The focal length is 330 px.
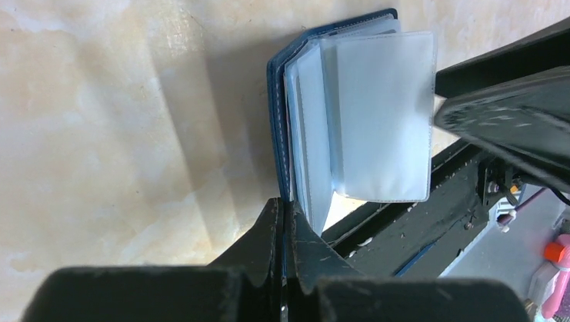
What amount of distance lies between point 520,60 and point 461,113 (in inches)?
2.01

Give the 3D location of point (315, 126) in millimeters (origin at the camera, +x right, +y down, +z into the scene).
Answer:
(15, -17, 162)

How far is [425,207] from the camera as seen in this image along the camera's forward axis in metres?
0.314

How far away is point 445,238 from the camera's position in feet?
1.161

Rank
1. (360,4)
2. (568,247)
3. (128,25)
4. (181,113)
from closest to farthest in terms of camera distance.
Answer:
(128,25) < (181,113) < (360,4) < (568,247)

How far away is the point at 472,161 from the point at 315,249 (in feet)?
1.081

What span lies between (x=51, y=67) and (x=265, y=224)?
0.312 feet

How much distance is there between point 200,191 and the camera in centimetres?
16.7

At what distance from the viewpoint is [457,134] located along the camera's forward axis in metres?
0.159

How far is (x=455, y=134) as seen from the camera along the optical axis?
0.159 m

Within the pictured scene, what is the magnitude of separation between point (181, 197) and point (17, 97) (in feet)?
0.246

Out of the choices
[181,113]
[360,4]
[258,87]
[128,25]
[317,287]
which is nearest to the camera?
[317,287]

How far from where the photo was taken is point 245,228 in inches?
7.50

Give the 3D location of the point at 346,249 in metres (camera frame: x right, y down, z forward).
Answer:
(0.048, 0.069, 0.259)

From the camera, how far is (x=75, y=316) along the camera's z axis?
0.099ft

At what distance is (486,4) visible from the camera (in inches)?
11.62

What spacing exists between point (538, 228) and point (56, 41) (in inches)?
28.85

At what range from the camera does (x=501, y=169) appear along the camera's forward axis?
1.278 ft

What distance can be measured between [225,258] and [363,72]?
0.125m

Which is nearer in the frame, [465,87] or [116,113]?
[116,113]

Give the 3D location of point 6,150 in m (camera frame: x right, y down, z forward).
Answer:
(-0.099, -0.004, 0.116)

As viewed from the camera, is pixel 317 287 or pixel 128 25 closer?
pixel 317 287

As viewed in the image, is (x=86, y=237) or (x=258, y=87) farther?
(x=258, y=87)
